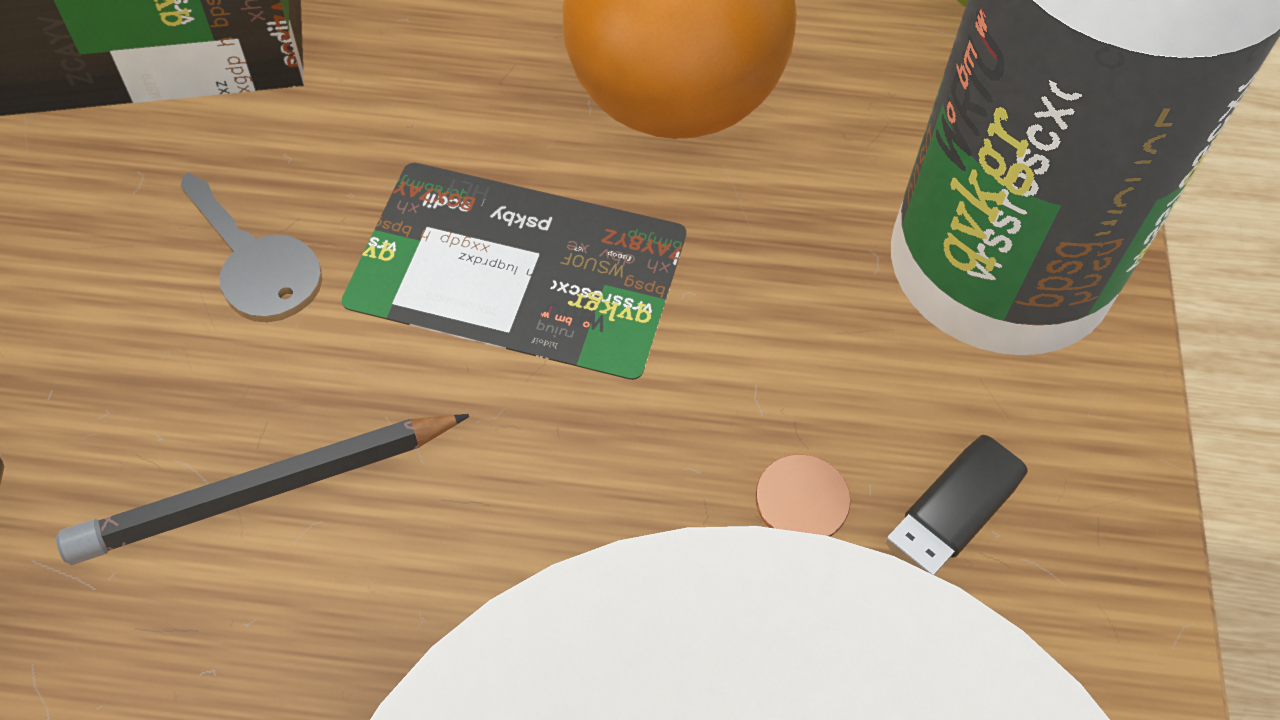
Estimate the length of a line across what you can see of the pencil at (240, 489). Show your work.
Physical span ≈ 10.2 cm
Opposite edges: (58, 550), (467, 414)
Apparent span = sqrt((467 - 58)^2 + (550 - 414)^2) = 431 px
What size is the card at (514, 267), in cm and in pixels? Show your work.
Physical span ≈ 8.6 cm
Opposite edges: (373, 232), (664, 304)
Apparent span = sqrt((664 - 373)^2 + (304 - 232)^2) = 300 px
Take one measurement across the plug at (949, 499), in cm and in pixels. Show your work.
Physical span ≈ 1.6 cm
Opposite edges: (932, 484), (981, 528)
Apparent span = sqrt((981 - 932)^2 + (528 - 484)^2) = 66 px
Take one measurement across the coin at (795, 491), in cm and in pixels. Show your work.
Physical span ≈ 2.4 cm
Opposite edges: (757, 486), (850, 500)
Apparent span = sqrt((850 - 757)^2 + (500 - 486)^2) = 94 px
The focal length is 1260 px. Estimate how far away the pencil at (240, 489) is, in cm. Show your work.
Depth = focal length * physical span / apparent span = 1260 * 10.2 / 431 = 29.8 cm
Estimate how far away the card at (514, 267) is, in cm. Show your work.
Depth = focal length * physical span / apparent span = 1260 * 8.6 / 300 = 36.1 cm
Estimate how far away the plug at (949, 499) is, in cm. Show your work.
Depth = focal length * physical span / apparent span = 1260 * 1.6 / 66 = 30.5 cm
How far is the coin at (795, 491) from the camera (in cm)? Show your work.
Depth = focal length * physical span / apparent span = 1260 * 2.4 / 94 = 32.2 cm
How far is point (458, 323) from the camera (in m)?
0.344
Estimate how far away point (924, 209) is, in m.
0.328
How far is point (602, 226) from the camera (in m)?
0.363
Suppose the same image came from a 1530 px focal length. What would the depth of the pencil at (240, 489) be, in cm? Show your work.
Depth = focal length * physical span / apparent span = 1530 * 10.2 / 431 = 36.2 cm
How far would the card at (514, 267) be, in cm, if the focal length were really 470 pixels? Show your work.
Depth = focal length * physical span / apparent span = 470 * 8.6 / 300 = 13.5 cm
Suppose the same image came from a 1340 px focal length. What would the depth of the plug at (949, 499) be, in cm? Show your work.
Depth = focal length * physical span / apparent span = 1340 * 1.6 / 66 = 32.5 cm
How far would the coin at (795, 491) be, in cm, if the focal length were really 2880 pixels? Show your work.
Depth = focal length * physical span / apparent span = 2880 * 2.4 / 94 = 73.5 cm
